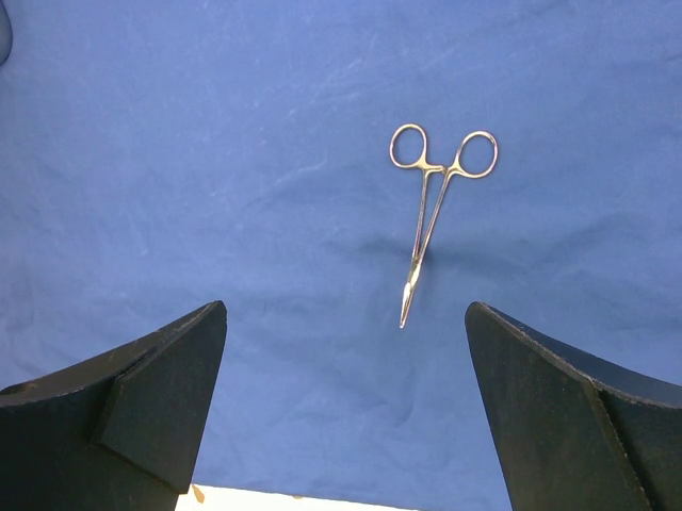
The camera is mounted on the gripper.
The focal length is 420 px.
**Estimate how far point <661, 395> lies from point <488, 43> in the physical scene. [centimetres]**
23.2 centimetres

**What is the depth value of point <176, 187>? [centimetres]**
32.5 centimetres

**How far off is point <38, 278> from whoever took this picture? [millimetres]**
385 millimetres

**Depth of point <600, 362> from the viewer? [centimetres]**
9.1 centimetres

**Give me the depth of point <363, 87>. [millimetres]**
269 millimetres

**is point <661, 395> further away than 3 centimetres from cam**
yes

